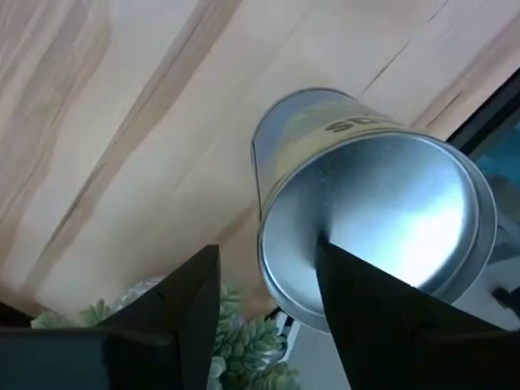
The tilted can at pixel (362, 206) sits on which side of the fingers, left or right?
Right

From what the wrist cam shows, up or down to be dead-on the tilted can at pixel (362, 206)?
Up

